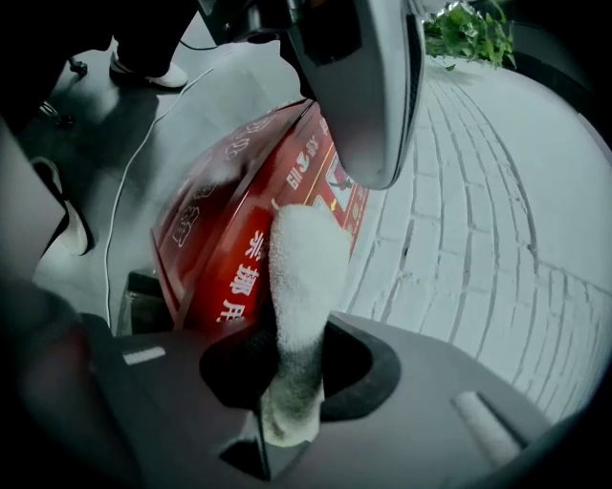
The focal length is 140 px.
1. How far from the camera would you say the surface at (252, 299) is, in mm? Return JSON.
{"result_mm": 83}
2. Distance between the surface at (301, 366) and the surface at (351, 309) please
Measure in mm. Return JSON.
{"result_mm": 201}
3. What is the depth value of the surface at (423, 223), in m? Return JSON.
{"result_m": 0.239}
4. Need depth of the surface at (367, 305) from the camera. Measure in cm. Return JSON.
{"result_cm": 23.1}
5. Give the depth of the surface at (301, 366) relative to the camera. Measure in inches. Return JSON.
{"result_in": 2.6}
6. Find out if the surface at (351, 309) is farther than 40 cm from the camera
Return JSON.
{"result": false}
